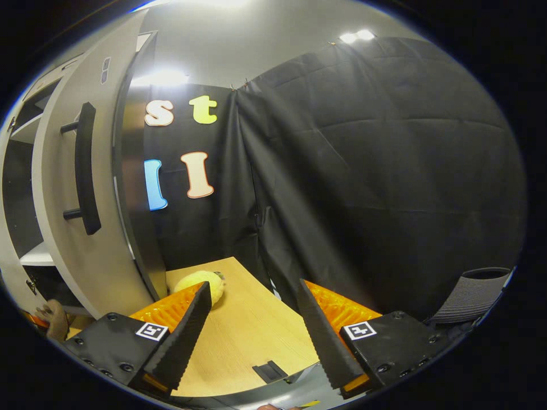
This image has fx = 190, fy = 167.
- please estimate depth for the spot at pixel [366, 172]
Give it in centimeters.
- Maybe 58.7 centimetres.
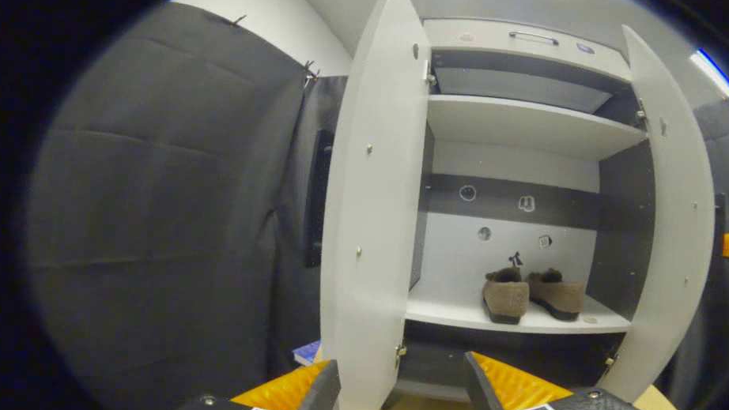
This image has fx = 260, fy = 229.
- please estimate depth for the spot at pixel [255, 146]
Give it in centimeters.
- Maybe 102.2 centimetres.
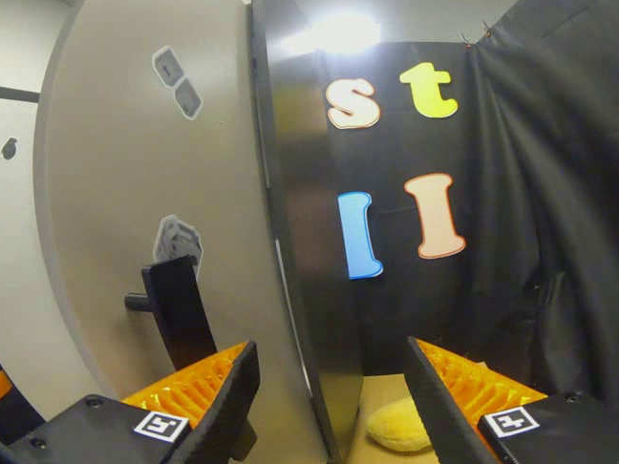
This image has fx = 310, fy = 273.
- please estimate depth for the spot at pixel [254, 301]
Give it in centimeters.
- Maybe 26.3 centimetres.
